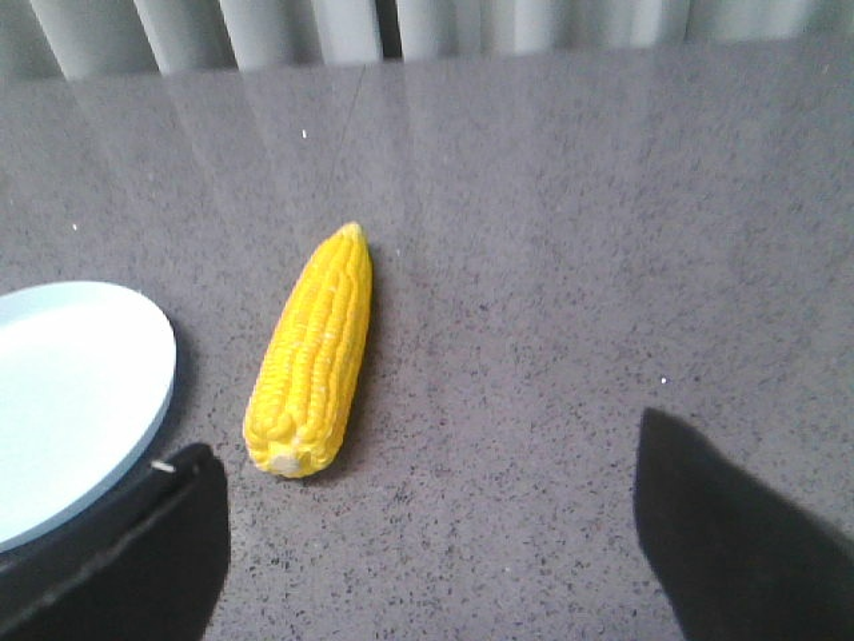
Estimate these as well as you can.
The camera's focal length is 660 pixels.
From the hand's current position, the plate at (87, 347) is to the left.
Only counting the approach direction, the plate at (87, 347) is forward of the fingertip plane by 27.2 centimeters.
